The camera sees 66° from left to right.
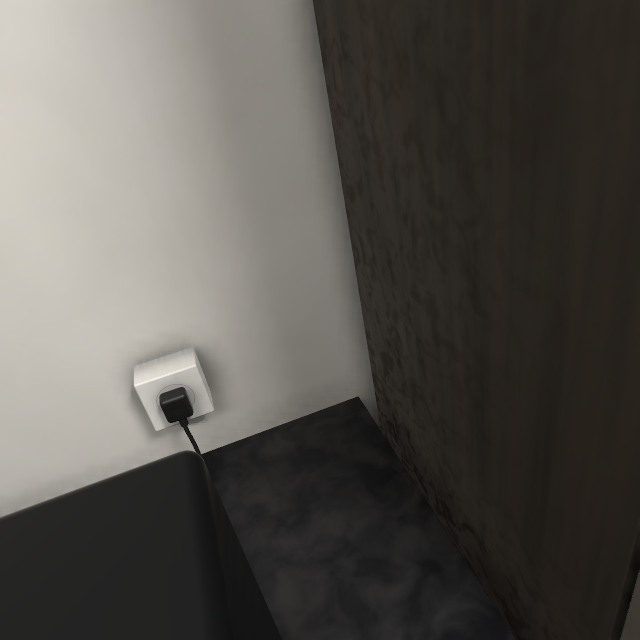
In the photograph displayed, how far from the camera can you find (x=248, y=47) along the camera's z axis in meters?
0.546

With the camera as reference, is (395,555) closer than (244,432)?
Yes

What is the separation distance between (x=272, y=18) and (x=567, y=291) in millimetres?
447

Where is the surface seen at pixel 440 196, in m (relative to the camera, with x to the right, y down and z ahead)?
(0.098, -0.101, 0.401)

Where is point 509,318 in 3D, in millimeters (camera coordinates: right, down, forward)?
(139, -1, 362)

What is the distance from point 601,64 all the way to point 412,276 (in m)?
0.297

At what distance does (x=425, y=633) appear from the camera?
0.473 m

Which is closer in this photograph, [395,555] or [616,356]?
[616,356]

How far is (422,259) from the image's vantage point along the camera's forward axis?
0.473 metres

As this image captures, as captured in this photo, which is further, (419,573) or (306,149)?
(306,149)

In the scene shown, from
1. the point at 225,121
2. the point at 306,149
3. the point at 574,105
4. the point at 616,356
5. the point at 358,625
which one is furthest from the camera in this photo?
the point at 306,149

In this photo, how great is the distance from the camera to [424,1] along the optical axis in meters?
0.337

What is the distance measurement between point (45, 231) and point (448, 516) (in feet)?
2.005

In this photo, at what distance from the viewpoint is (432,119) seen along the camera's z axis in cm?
37.6

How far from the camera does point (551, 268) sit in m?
0.300

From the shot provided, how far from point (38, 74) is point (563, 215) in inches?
20.17

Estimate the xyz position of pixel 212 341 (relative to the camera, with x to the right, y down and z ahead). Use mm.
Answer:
(-152, 30, 699)

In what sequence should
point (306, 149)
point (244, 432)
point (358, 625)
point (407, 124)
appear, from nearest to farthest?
point (407, 124) < point (358, 625) < point (306, 149) < point (244, 432)

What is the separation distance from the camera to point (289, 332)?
733mm

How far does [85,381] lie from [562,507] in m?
0.583

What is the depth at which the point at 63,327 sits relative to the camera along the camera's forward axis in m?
0.623

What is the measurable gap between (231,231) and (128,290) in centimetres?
15.1

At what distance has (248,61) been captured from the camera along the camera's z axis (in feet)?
1.812
